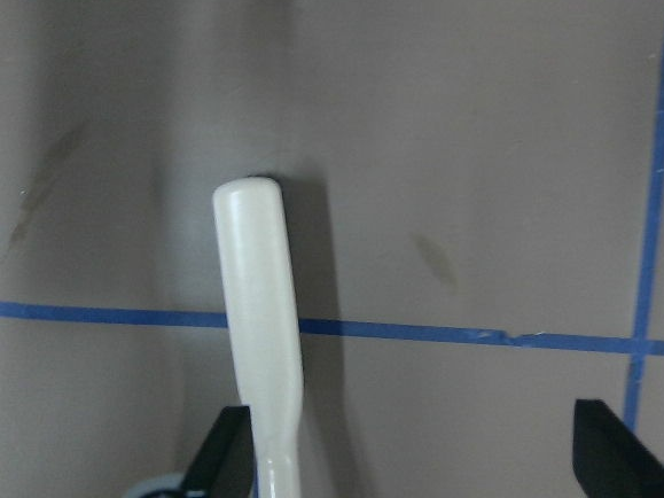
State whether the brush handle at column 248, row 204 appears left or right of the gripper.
left
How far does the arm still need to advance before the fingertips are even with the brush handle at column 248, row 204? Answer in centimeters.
17.4 cm
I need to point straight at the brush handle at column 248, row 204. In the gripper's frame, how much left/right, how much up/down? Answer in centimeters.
left: 8.7 cm, up: 5.0 cm
